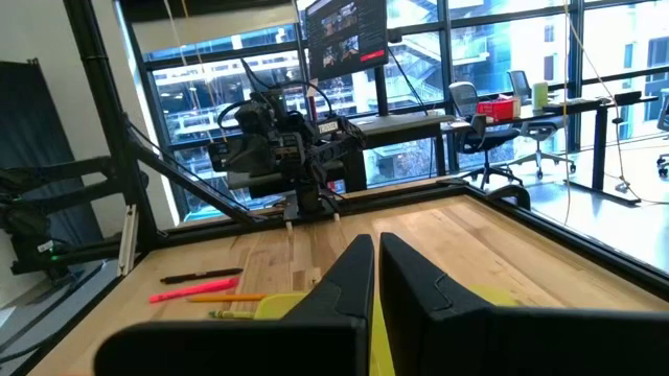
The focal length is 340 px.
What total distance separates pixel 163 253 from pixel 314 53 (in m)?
1.42

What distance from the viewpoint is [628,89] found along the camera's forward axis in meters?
3.27

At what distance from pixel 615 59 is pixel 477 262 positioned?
3896 millimetres

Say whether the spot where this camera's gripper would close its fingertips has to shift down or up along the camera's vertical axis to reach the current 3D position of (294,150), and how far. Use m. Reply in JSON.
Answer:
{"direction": "up", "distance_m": 0.087}

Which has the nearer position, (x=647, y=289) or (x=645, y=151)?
(x=647, y=289)

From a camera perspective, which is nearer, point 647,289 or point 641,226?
point 647,289

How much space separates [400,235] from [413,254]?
0.55m

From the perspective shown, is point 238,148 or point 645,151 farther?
point 645,151

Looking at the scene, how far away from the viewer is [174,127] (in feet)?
10.16

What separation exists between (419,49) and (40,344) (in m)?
3.32

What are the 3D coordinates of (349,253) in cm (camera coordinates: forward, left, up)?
(8.8, -0.2, -1.6)

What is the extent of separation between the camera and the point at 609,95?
256.5 cm

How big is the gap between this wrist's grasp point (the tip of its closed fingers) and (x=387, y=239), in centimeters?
1.0

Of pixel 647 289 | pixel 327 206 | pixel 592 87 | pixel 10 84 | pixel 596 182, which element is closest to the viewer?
pixel 647 289

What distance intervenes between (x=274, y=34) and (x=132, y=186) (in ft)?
8.90

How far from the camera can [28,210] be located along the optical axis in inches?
28.91

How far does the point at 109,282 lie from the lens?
60.5 centimetres

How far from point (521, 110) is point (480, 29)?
0.92 metres

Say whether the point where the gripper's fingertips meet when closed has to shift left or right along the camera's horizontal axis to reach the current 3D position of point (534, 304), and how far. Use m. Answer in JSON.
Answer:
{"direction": "right", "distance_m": 0.215}

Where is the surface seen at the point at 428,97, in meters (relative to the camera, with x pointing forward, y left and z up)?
(3.258, -0.841, 0.885)

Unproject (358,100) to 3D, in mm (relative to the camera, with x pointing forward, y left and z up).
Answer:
(3160, -165, 827)

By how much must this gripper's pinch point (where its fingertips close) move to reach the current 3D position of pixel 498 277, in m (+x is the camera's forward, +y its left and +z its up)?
(0.347, -0.202, -0.099)

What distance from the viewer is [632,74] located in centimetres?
325.8

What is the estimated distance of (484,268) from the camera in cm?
48.0

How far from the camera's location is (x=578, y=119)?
3158 mm

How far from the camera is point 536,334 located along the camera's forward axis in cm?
3.5

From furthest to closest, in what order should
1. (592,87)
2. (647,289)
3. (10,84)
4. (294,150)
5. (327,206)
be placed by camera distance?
(592,87) > (10,84) > (327,206) > (294,150) > (647,289)
